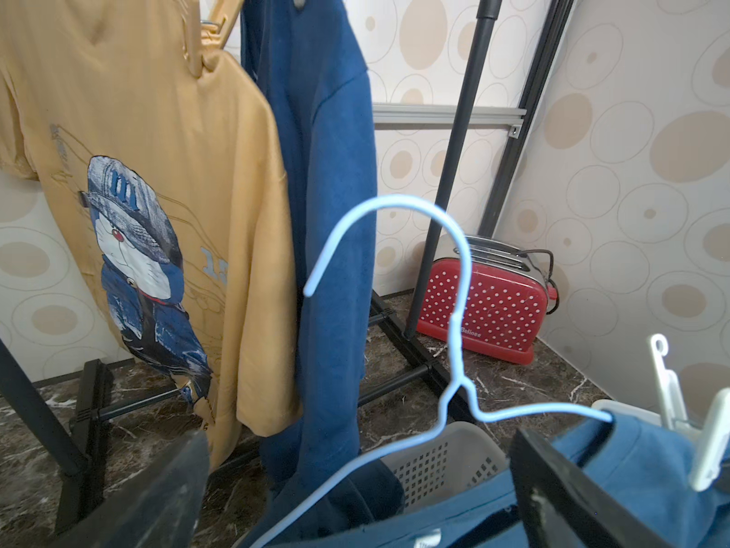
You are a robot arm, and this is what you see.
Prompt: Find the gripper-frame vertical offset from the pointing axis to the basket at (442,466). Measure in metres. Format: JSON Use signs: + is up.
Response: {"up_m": -0.339}

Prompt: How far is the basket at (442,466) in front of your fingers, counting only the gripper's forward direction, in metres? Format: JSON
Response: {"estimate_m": 0.211}

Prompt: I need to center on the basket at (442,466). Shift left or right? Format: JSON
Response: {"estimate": "right"}

